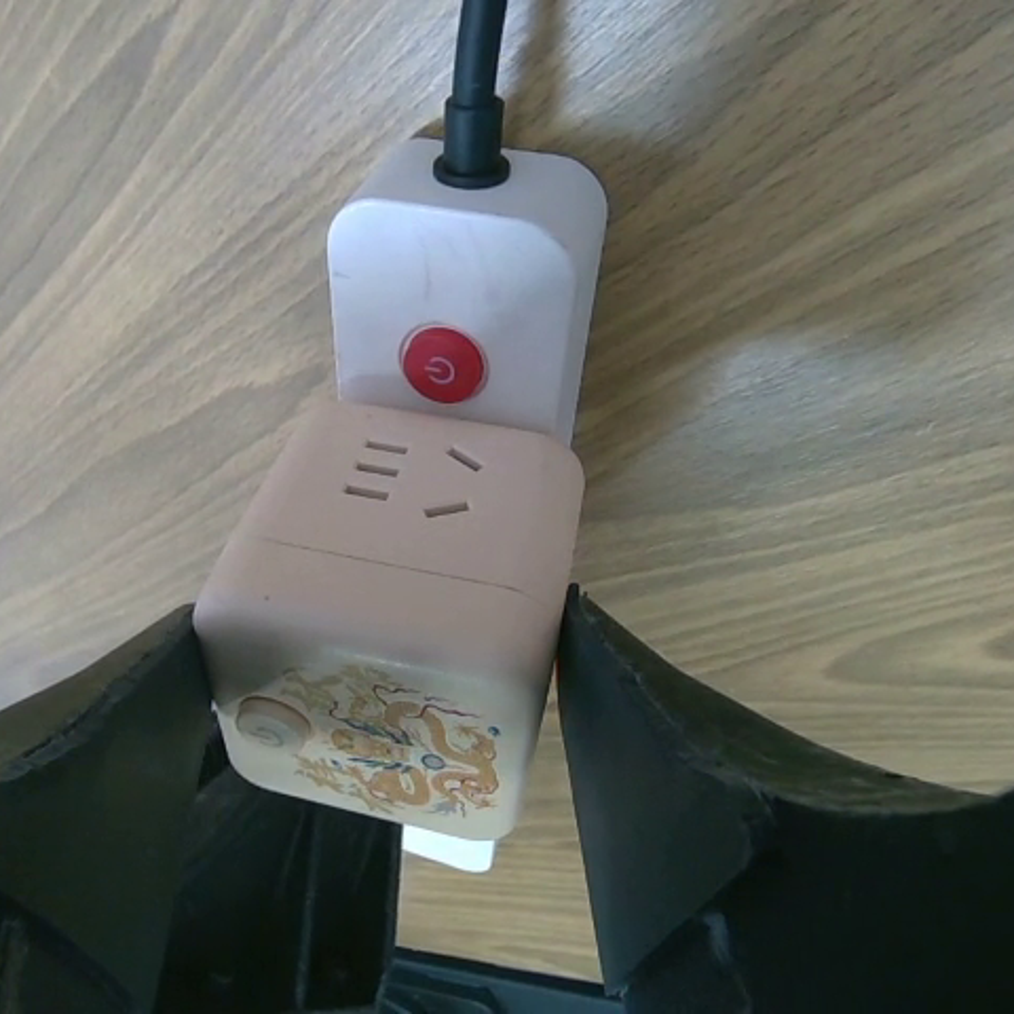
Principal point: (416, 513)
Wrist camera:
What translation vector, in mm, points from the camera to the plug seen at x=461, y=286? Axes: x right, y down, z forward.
(8, -40, 145)

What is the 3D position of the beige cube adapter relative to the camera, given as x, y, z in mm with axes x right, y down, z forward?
(-5, 14, 127)

